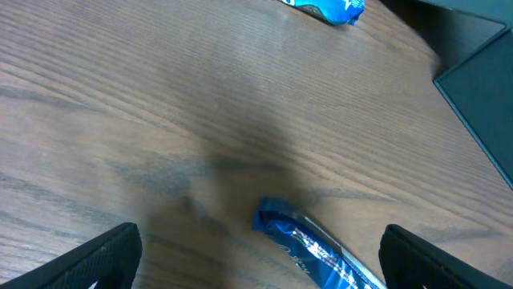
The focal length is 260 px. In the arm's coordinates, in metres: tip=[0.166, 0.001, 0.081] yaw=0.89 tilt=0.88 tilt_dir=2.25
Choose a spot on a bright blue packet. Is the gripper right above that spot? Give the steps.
Bright blue packet: pixel (341, 12)
Where the gripper would land: (223, 245)
Error right in the image ~ 0.107 m
Error up in the image ~ 0.228 m
Image right, in the arm's axes = (cos(yaw), sin(yaw)) = (cos(0.89), sin(0.89)) = (0.629, 0.777)
Image up, in the arm's axes = (-sin(yaw), cos(yaw)) = (-0.777, 0.629)
Move = error right * image right + error up * image up = 0.107 * (0.629, 0.777) + 0.228 * (-0.777, 0.629) = (-0.110, 0.227) m
New position = tip + move = (0.166, 0.001) + (-0.110, 0.227) = (0.056, 0.228) m
Distance to move = sqrt((-0.110)**2 + 0.227**2) = 0.252 m
Lined up (within 0.02 m)? 0.252 >= 0.02, so no
